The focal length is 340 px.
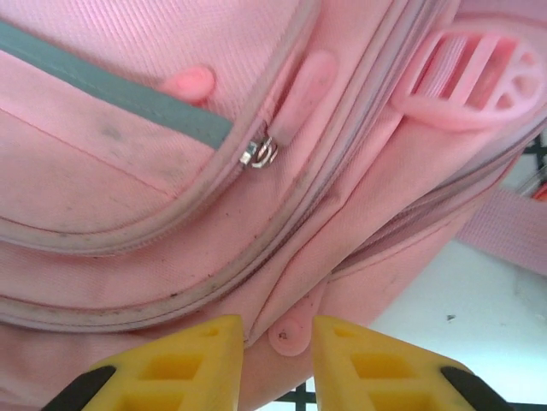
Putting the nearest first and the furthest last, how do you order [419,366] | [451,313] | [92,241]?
[419,366], [92,241], [451,313]

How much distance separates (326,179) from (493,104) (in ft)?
0.179

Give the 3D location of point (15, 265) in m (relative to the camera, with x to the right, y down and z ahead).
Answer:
(-0.078, 0.018, 0.102)

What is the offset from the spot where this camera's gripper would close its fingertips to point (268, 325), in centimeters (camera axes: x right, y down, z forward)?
(-0.2, 0.3, 1.1)

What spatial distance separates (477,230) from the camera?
135mm

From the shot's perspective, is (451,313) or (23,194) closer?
(23,194)

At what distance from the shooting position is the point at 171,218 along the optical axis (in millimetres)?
98

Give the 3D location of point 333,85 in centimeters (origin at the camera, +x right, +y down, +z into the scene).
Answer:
(2.0, -3.9, 10.8)

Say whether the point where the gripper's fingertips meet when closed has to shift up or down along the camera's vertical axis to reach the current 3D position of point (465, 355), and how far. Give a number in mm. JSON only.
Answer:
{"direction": "down", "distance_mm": 22}

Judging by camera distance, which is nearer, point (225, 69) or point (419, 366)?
point (419, 366)

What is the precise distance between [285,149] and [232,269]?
0.041 m

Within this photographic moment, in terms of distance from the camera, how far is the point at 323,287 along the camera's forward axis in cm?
11.0

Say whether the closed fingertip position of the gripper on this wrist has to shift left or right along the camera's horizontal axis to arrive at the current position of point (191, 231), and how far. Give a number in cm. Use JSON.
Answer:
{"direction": "left", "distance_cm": 2.7}

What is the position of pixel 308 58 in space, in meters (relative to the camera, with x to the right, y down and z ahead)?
(0.011, -0.046, 0.104)

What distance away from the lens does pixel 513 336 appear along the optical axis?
0.128 metres

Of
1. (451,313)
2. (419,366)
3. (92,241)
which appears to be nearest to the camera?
(419,366)

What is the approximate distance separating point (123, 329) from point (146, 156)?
2.10 inches

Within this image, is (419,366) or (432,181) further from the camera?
(432,181)

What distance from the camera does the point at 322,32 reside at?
0.110 m

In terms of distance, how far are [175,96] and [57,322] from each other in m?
0.078

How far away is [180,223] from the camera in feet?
0.333

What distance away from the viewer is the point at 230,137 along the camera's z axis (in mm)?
100

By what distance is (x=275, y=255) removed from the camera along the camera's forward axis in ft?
0.348

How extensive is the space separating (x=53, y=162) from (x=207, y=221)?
50mm

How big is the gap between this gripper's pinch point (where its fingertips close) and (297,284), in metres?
0.016

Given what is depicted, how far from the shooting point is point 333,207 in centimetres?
10.8

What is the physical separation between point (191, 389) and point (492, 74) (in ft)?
0.388
